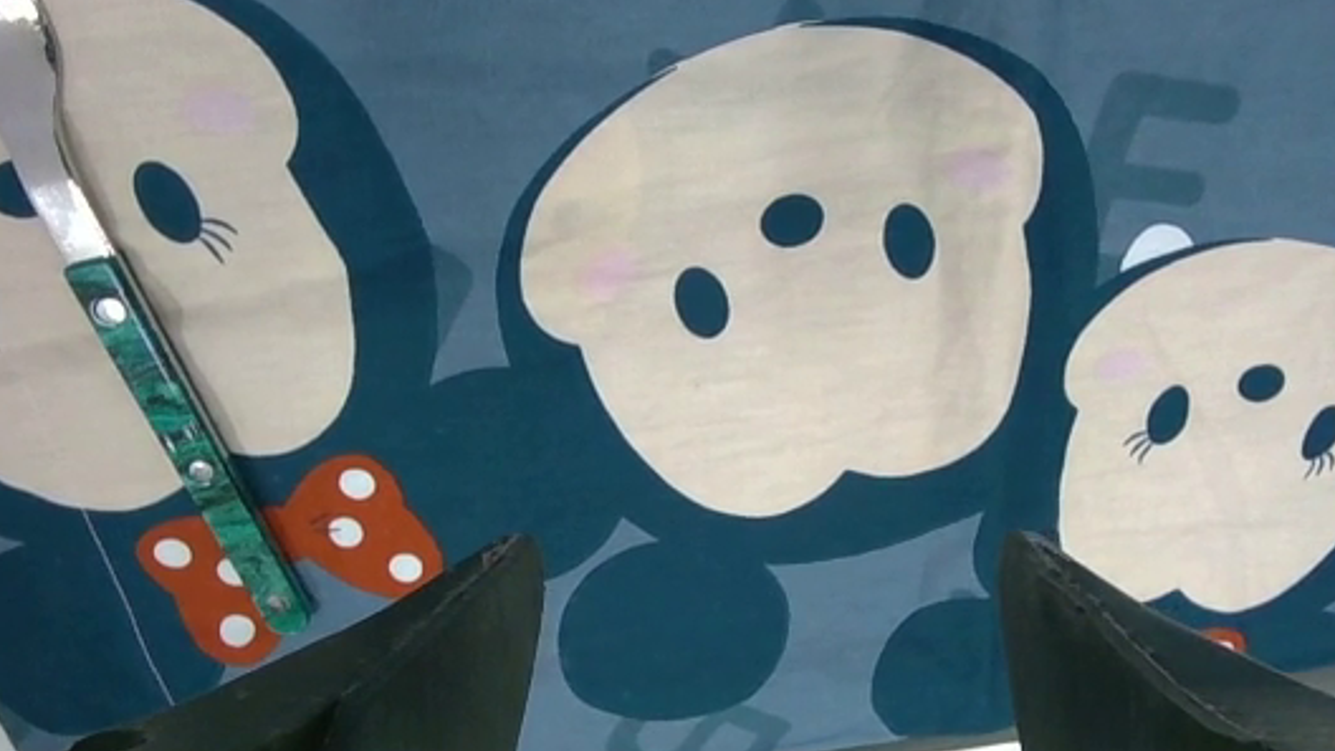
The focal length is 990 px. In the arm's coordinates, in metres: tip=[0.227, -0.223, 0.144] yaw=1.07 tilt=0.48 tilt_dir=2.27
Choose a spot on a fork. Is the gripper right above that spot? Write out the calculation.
Fork: pixel (97, 289)
Spot straight below the gripper: (682, 311)
Offset right in the image ≈ -0.140 m
Offset up in the image ≈ 0.016 m
Image right, in the arm's axes = (cos(yaw), sin(yaw)) = (cos(1.07), sin(1.07)) = (0.480, 0.877)
Image up, in the arm's axes = (-sin(yaw), cos(yaw)) = (-0.877, 0.480)
Move = offset right * image right + offset up * image up = -0.140 * (0.480, 0.877) + 0.016 * (-0.877, 0.480) = (-0.081, -0.115) m
Target = tip + move = (0.227, -0.223) + (-0.081, -0.115) = (0.146, -0.338) m
Length of the move = sqrt((-0.081)^2 + (-0.115)^2) = 0.141 m
Lined up (within 0.02 m)? 0.141 >= 0.02, so no
